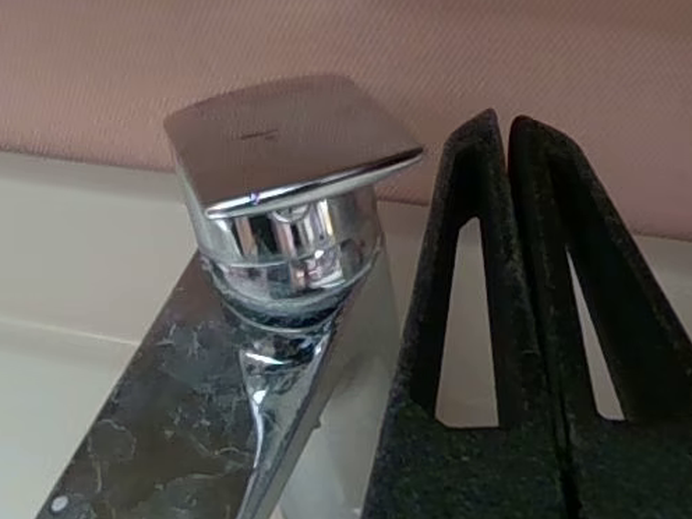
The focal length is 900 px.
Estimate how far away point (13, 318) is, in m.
0.34
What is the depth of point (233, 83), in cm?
26.5
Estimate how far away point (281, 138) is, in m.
0.19
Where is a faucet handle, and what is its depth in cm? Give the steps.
Position in the image: (285, 145)
Edge pixels: (277, 79), (338, 298)
Size in pixels = sqrt((338 - 277)^2 + (298 - 79)^2) = 227 px
Physical size: about 5.1 cm
Depth = focal length * physical size / size in pixels = 900 * 5.1 / 227 = 20.2 cm
